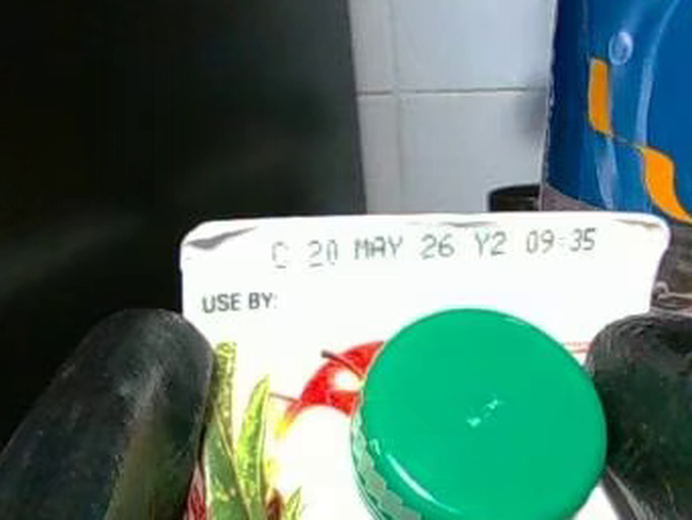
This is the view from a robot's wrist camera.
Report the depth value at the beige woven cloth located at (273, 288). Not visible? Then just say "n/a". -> n/a
Find the green cap and give the pixel. Not visible? Then just say "n/a". -> (477, 437)
From the camera, how far is the point at (555, 151)? -> about 14.5 centimetres
